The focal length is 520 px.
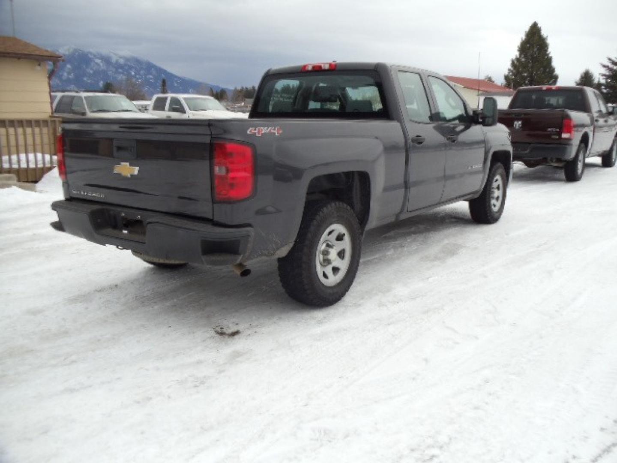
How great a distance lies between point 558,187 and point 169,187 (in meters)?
8.71

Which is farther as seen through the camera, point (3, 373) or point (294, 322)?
point (294, 322)

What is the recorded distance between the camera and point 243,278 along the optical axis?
15.4ft

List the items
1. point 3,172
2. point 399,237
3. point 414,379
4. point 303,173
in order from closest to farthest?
point 414,379
point 303,173
point 399,237
point 3,172

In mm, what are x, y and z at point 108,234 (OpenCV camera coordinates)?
(-1385, 19, 3588)

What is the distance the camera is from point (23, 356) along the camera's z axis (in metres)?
3.24

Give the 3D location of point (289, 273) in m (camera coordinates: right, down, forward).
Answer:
(-0.13, 0.30, 3.71)

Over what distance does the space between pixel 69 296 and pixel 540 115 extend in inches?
352

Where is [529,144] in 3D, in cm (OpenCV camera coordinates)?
(427, -168, 1000)

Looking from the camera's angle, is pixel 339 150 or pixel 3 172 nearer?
pixel 339 150

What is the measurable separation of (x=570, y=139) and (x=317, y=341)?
8.34 meters

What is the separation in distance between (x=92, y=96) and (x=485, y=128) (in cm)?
1351

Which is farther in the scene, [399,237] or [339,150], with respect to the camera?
[399,237]

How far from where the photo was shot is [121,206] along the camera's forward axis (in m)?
3.61

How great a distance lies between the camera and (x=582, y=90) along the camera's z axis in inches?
446

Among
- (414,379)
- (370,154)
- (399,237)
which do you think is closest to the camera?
(414,379)

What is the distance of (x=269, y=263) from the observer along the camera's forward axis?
5098 mm

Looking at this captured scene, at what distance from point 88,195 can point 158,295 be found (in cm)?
99

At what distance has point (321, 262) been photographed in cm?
387

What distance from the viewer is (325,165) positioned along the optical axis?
3.68m

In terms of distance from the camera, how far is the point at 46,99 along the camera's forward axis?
48.2 ft

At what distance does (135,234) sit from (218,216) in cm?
74

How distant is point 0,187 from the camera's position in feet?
28.3
